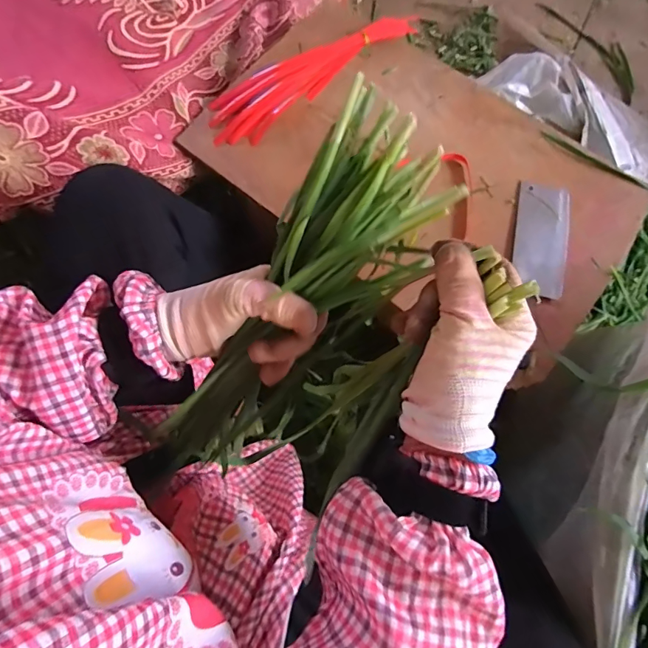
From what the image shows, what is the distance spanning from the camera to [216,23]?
72.2 centimetres

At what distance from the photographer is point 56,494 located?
274 millimetres

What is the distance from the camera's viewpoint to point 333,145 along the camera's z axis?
0.280 m

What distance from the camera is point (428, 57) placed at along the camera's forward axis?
67.7 centimetres

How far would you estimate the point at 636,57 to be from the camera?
1.006 metres

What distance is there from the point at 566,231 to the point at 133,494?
1.924 feet

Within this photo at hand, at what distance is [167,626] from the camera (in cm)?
23.6

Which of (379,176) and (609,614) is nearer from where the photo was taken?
(379,176)

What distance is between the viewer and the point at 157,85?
62.8 cm

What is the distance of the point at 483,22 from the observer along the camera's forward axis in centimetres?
104.1

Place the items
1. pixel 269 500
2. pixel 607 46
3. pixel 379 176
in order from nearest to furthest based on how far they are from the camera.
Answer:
pixel 379 176 → pixel 269 500 → pixel 607 46

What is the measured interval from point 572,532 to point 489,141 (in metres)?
0.516

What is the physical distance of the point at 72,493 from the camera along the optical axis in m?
0.286

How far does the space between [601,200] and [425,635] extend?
585mm

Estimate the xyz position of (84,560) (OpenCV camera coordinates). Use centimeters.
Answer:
(-13.5, 13.4, 24.7)

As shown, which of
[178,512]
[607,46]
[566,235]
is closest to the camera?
[178,512]

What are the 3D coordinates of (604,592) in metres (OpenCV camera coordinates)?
(0.256, 0.244, 0.390)

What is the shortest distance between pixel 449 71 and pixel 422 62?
0.148ft

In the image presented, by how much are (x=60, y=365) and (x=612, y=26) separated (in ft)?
4.566

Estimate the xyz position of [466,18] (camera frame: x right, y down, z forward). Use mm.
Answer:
(360, -768, 1049)

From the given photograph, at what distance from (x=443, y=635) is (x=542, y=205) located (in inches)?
21.03

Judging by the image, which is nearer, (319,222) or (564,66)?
(319,222)

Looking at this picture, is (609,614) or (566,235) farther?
(566,235)
